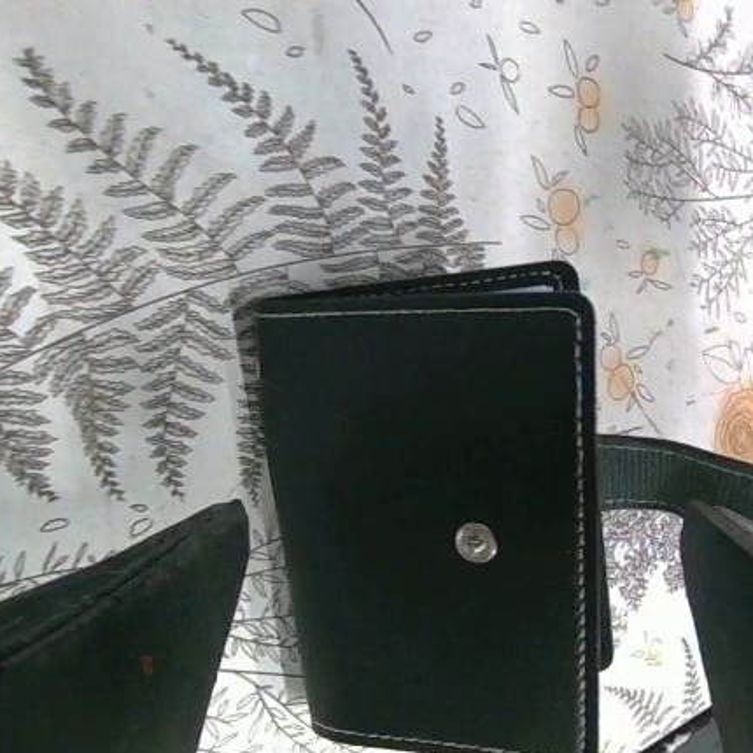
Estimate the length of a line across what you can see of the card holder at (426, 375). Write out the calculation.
Actual size ≈ 7.1 cm
Edge pixels: (282, 538), (598, 514)
Size in the image = √((598 − 282)² + (538 − 514)²) = 317 px
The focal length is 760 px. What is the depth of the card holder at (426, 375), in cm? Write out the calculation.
Depth = focal length × actual size / size in the image = 760 × 7.1 / 317 = 17.0 cm
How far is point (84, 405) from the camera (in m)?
0.154
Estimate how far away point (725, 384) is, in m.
0.290
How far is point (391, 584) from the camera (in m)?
0.167
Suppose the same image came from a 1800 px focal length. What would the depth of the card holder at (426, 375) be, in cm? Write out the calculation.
Depth = focal length × actual size / size in the image = 1800 × 7.1 / 317 = 40.3 cm
